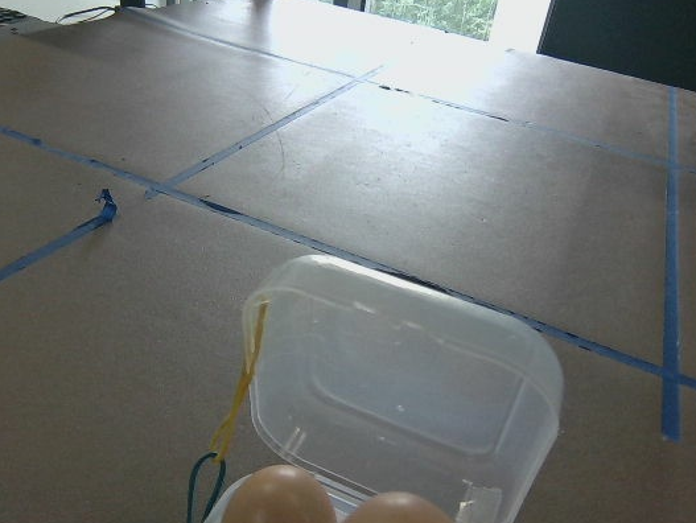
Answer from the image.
> Do you have the open lid in sight?
yes
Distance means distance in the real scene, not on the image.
> Length of the straight line joining point <431, 222> and point <565, 169>? Round it.
0.22 m
> At what distance from the camera does point <66, 172> appear? Round it.
0.51 m
